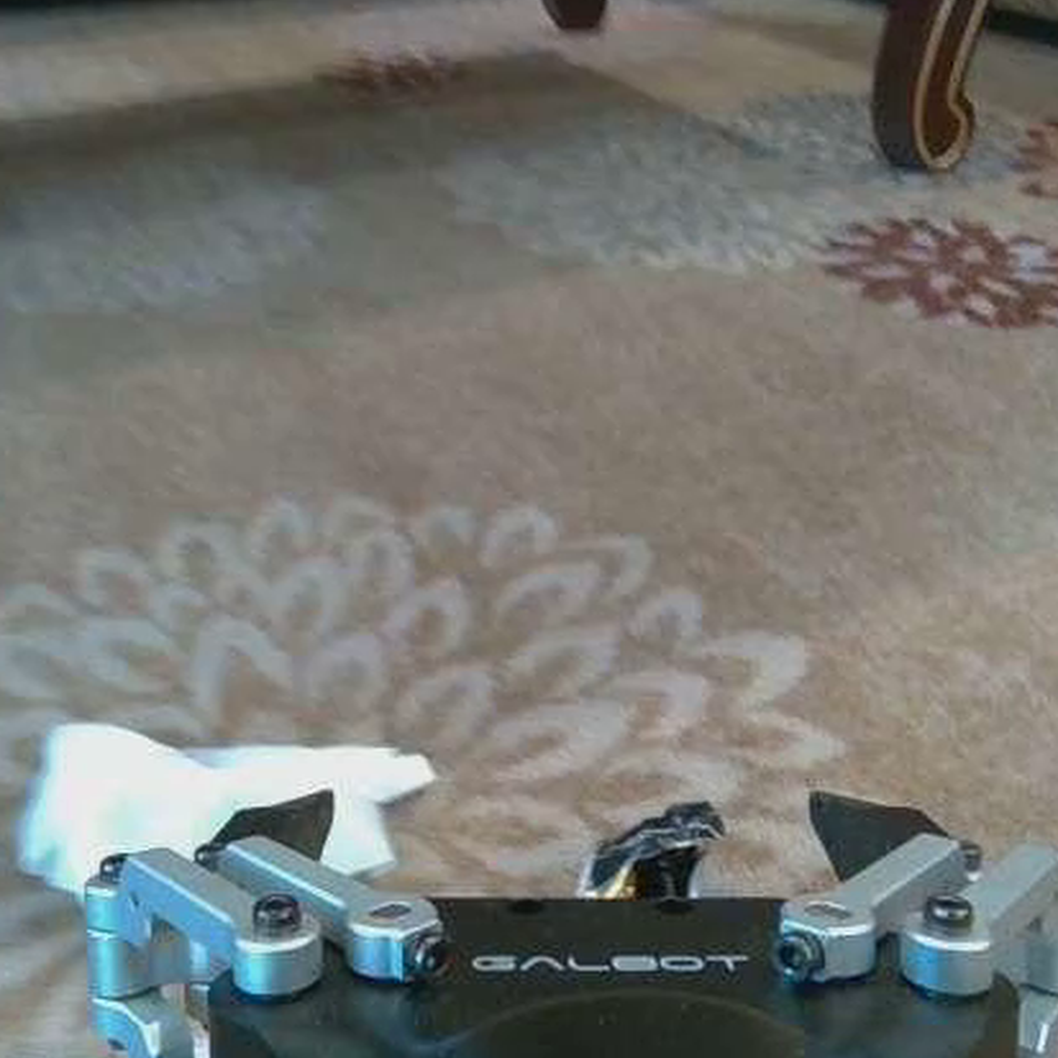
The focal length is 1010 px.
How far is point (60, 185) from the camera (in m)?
0.951
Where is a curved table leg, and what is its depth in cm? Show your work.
Position in the image: (933, 29)
Endpoints: (883, 49), (966, 65)
Apparent size = √((966 - 883)² + (65 - 49)²) = 85 px
True size ≈ 7.7 cm
Depth = focal length · true size / apparent size = 1010 · 7.7 / 85 = 91.5 cm
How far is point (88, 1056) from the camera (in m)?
0.312
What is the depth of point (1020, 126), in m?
1.080
